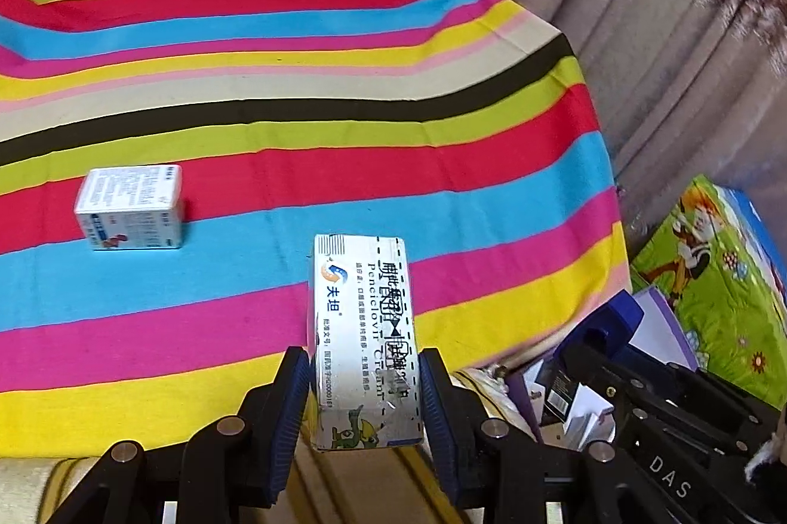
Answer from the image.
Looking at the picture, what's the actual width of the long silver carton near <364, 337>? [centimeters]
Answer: About 3.2 centimeters across.
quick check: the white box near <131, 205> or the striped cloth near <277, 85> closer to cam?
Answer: That would be the white box.
